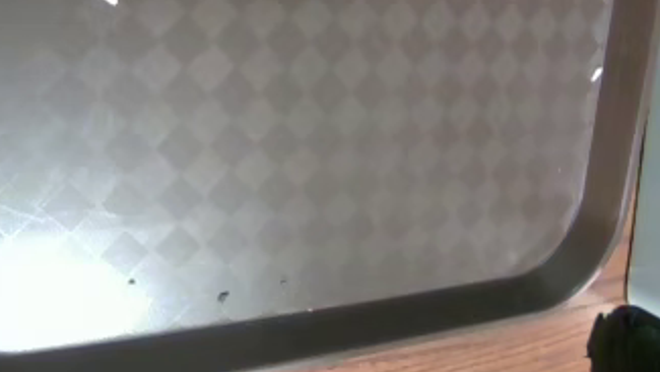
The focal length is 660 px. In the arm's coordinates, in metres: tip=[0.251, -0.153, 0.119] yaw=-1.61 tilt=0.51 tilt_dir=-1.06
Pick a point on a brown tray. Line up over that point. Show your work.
Brown tray: pixel (252, 15)
Where the gripper would land: (108, 144)
Error right in the picture ≈ 0.048 m
Error up in the picture ≈ 0.040 m
Picture right, in the arm's axes = (cos(yaw), sin(yaw)) = (cos(-1.61), sin(-1.61)) = (-0.039, -0.999)
Picture up, in the arm's axes = (-sin(yaw), cos(yaw)) = (0.999, -0.039)
Move = error right * picture right + error up * picture up = 0.048 * (-0.039, -0.999) + 0.040 * (0.999, -0.039) = (0.038, -0.050) m
New position = tip + move = (0.251, -0.153) + (0.038, -0.050) = (0.289, -0.203) m
Distance to move = sqrt(0.038^2 + (-0.050)^2) = 0.063 m
Lined up already (within 0.02 m)? 0.063 >= 0.02, so no
